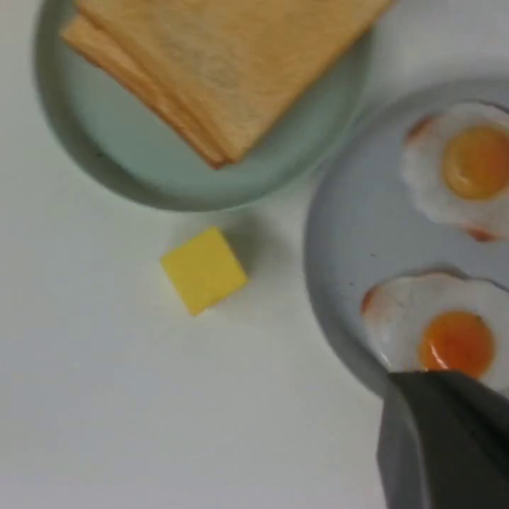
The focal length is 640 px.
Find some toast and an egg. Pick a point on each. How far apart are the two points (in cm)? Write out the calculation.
Toast: pixel (235, 54), depth ≈ 32.6 cm
Egg: pixel (478, 170), depth ≈ 34.0 cm
Difference in the image plane ≈ 14.1 cm
Depth difference = 34.0 - 32.6 = 1.4 cm
Distance = √(difference in the image plane² + depth difference²) = √(14.1² + 1.4²) = 14.2 cm
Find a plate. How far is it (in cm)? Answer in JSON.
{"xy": [374, 241], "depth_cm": 35.3}
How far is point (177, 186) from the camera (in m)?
0.366
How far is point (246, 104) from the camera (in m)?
0.329
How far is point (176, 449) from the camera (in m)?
0.357
